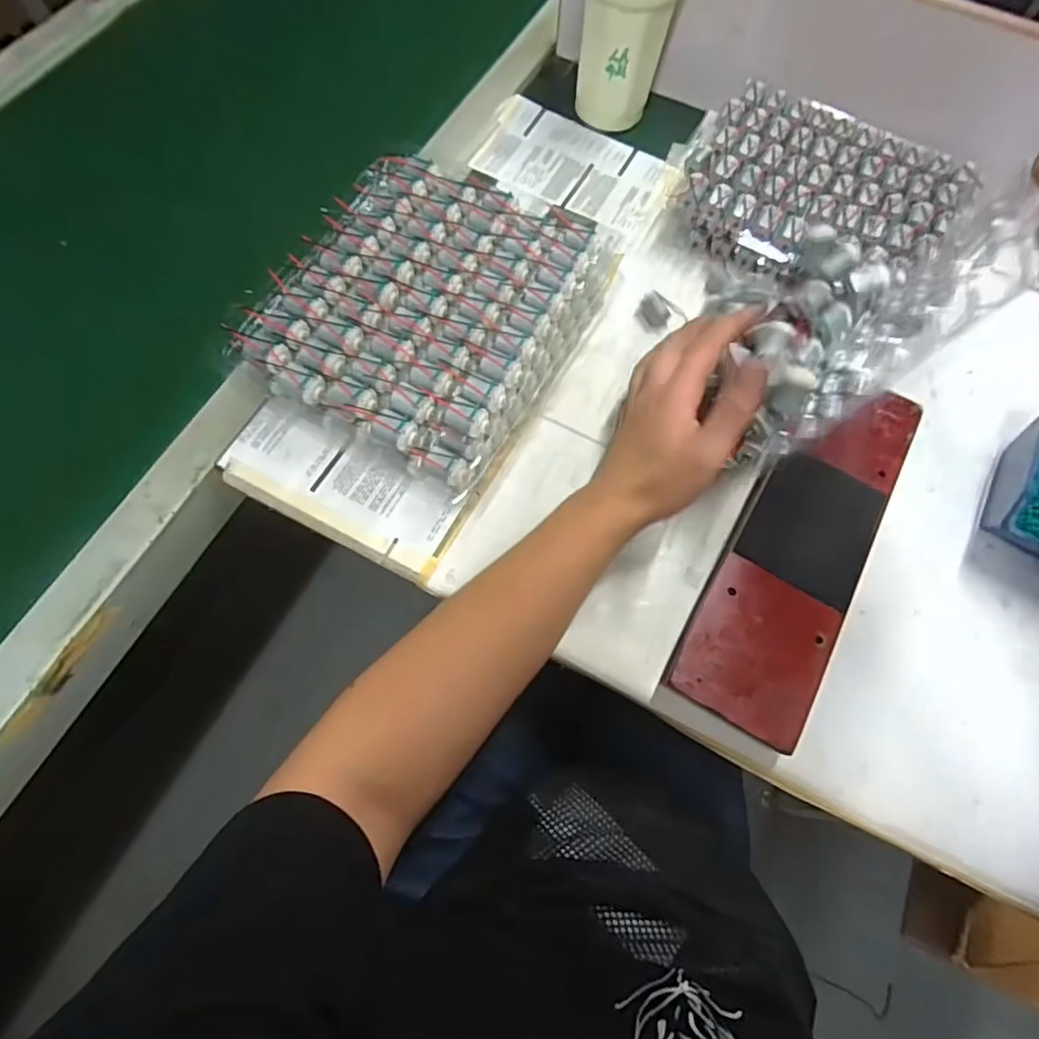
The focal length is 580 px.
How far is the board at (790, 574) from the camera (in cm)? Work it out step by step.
Edge pixels: (894, 394), (742, 733)
True size: about 26.1 cm
Size in pixels = sqrt((894 - 742)^2 + (733 - 394)^2) = 372 px
Depth = focal length * true size / size in pixels = 580 * 26.1 / 372 = 40.7 cm
